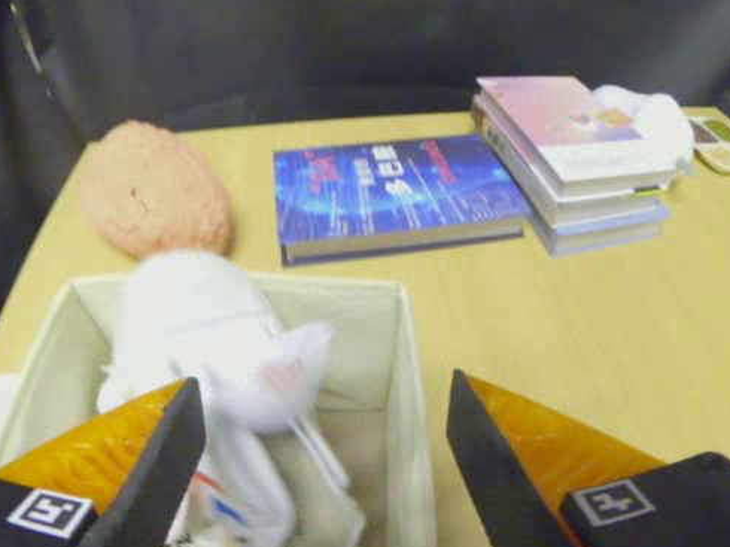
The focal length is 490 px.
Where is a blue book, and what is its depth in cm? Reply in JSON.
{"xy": [394, 195], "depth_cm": 49.8}
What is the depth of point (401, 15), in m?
0.702
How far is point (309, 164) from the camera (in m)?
0.545
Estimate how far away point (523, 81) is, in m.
0.606
